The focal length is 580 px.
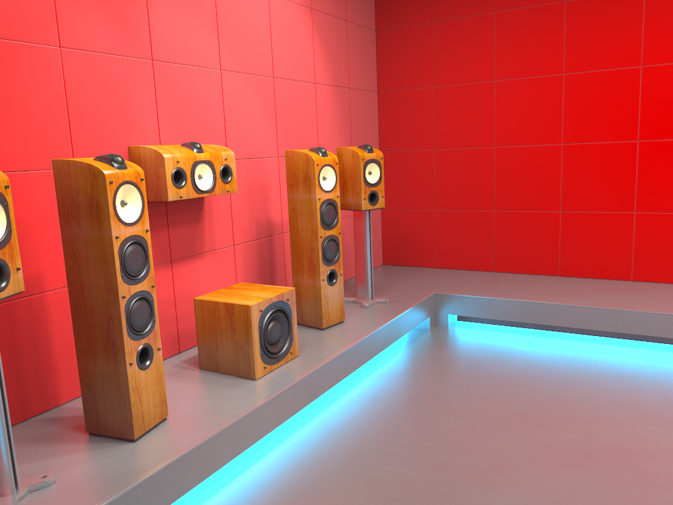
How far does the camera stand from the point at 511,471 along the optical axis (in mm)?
2307

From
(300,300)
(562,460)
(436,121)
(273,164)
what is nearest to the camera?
(562,460)

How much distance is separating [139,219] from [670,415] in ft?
8.22

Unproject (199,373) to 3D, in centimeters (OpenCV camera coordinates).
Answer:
(-66, 58, 281)

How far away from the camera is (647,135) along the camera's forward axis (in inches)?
158

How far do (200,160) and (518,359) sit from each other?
2164 millimetres

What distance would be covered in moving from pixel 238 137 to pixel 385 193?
1.95 m

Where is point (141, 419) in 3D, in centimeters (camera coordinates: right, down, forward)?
(-73, 62, 218)

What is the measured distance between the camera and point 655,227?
161 inches

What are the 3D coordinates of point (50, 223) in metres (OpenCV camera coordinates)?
(-1.19, -0.12, 2.42)

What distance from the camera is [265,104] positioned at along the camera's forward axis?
11.9ft

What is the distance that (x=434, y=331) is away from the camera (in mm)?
4078

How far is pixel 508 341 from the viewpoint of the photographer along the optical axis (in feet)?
12.5

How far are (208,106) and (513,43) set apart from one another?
8.06 ft

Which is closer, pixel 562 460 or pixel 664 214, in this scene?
pixel 562 460

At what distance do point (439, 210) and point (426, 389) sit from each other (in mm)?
2105

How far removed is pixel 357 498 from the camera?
217 cm

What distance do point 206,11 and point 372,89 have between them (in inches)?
78.9

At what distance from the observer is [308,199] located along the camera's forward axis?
10.8ft

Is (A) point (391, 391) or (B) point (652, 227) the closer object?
(A) point (391, 391)

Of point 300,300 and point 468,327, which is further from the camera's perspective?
point 468,327

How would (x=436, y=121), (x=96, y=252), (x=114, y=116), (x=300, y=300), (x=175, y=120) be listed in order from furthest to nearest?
(x=436, y=121), (x=300, y=300), (x=175, y=120), (x=114, y=116), (x=96, y=252)

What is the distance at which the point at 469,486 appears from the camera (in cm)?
221
